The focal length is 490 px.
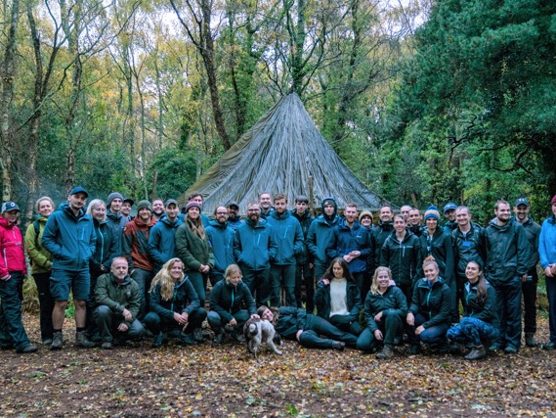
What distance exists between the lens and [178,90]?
101 ft

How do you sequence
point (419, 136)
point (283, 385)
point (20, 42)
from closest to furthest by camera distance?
point (283, 385), point (20, 42), point (419, 136)

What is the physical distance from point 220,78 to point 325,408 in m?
17.0

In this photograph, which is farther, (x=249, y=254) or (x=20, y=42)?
(x=20, y=42)

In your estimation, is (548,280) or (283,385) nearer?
(283,385)

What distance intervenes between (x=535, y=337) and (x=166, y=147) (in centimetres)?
2157

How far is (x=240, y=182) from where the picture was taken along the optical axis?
11864 mm

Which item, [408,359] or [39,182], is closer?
[408,359]

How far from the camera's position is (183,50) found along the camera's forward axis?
29562mm

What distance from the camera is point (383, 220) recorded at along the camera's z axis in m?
6.56

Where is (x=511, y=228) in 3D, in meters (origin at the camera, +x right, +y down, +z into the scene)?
(2.84, 0.24, 5.86)

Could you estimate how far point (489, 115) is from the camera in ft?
40.5

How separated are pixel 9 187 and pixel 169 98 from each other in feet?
73.5

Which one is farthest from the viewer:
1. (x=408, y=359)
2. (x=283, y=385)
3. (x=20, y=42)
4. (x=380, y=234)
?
(x=20, y=42)

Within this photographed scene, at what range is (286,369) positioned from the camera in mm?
5046

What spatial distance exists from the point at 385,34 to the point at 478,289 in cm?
2105

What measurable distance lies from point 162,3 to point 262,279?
55.3 feet

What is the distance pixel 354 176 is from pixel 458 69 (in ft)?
11.7

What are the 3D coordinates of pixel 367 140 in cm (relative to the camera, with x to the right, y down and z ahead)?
(462, -352, 2486)

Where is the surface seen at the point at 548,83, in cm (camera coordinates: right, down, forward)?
(572, -265, 1018)

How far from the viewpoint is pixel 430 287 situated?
573 centimetres

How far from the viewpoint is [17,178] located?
16.7 metres

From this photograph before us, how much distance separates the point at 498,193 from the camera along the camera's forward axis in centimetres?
1656
